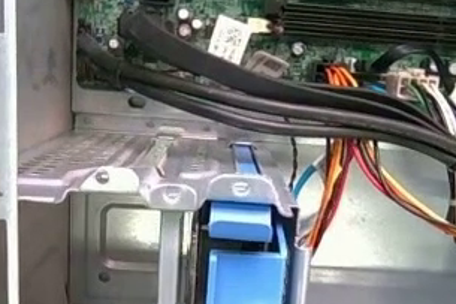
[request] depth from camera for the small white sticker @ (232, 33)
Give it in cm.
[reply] roughly 21.7 centimetres
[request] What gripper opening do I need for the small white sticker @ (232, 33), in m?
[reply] roughly 0.013 metres
